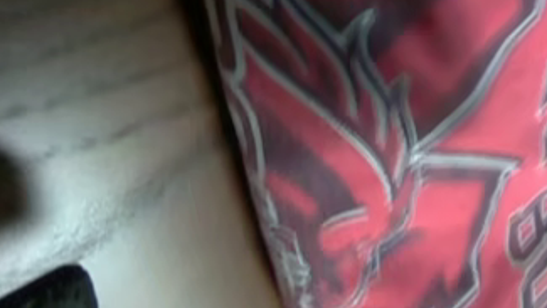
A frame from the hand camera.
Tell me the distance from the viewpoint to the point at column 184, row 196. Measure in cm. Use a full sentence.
Relative to the camera, the point at column 184, row 196 sits at a depth of 12.8 centimeters.
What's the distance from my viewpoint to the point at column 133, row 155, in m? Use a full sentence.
The point at column 133, row 155 has a depth from the camera of 0.116 meters.
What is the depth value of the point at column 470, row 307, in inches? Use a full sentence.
The range from the camera to the point at column 470, row 307 is 6.2 inches.
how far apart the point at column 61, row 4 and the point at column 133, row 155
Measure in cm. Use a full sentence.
Measured in 3D, the distance from the point at column 61, row 4 to the point at column 133, row 155 is 3.3 centimeters.
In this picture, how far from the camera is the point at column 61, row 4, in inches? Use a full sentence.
In camera coordinates, the point at column 61, row 4 has a depth of 3.9 inches.
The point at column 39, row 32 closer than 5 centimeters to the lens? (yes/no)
No
